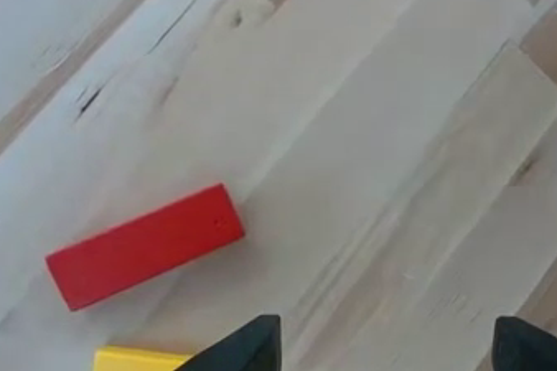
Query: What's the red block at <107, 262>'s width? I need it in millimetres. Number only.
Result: 24
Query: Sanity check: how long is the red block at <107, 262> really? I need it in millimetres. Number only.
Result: 75
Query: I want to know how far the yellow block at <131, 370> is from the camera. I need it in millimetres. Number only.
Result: 215
